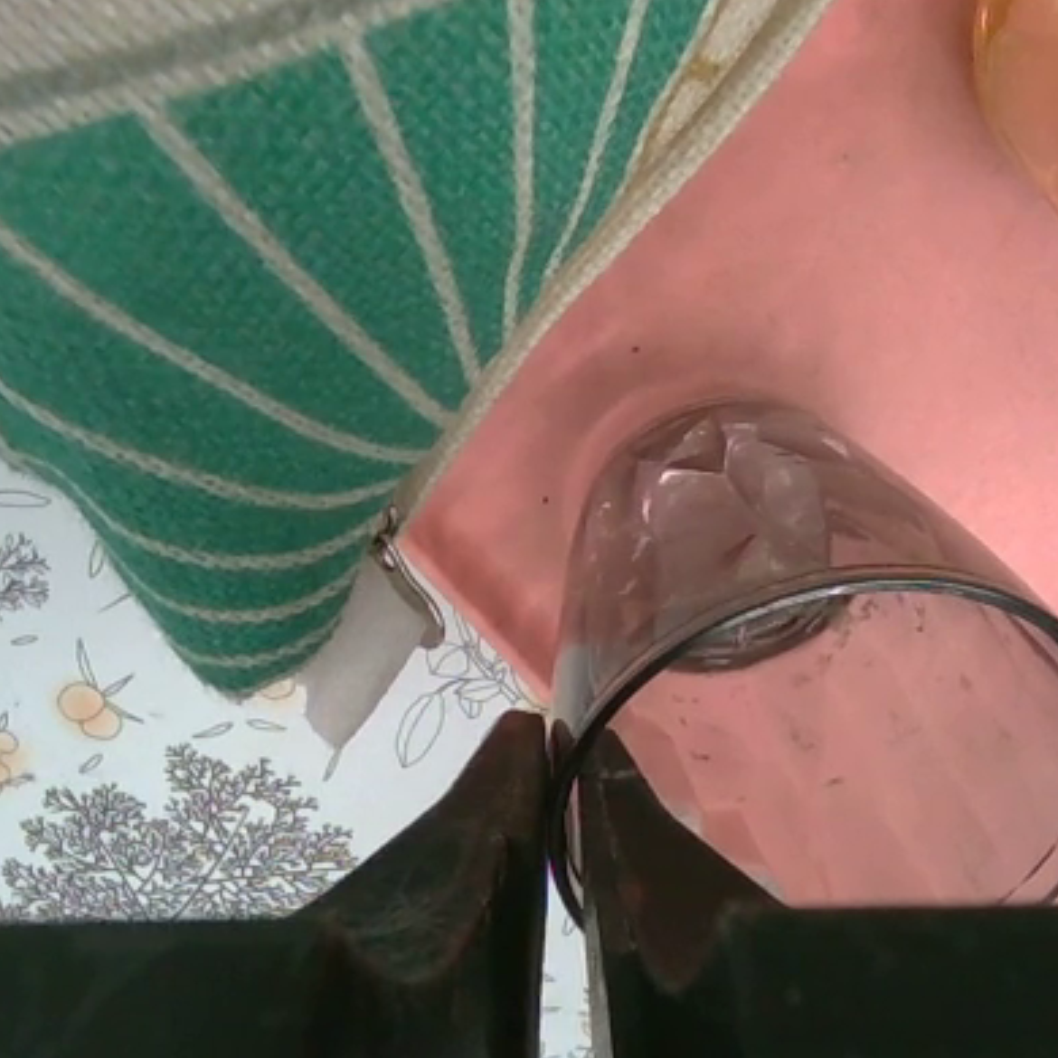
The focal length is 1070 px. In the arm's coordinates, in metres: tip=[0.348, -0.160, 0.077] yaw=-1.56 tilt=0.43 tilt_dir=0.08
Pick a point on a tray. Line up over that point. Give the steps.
Tray: pixel (915, 307)
Going straight down, the gripper lands at: (572, 580)
Gap right in the picture ≈ 0.060 m
Gap up in the picture ≈ 0.048 m
Picture right, in the arm's axes = (cos(yaw), sin(yaw)) = (cos(-1.56), sin(-1.56)) = (0.011, -1.000)
Picture up, in the arm's axes = (-sin(yaw), cos(yaw)) = (1.000, 0.011)
Move = gap right × picture right + gap up × picture up = 0.060 × (0.011, -1.000) + 0.048 × (1.000, 0.011) = (0.049, -0.059) m
Goal = tip + move = (0.348, -0.160) + (0.049, -0.059) = (0.397, -0.219) m
Distance to move = √(0.049² + (-0.059)²) = 0.077 m
Lined up already (within 0.02 m)? 0.077 ≥ 0.02, so no
